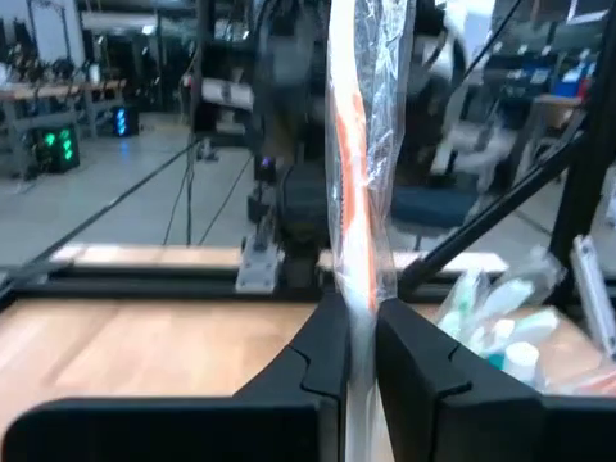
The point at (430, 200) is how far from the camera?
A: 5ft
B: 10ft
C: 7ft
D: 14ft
C
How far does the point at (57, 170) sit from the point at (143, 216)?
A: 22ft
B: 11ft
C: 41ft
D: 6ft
D
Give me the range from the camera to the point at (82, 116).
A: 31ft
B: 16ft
B
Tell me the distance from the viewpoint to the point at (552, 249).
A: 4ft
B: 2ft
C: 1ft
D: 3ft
B
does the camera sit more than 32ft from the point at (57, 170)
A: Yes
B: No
B
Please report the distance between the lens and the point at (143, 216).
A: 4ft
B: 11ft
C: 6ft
B
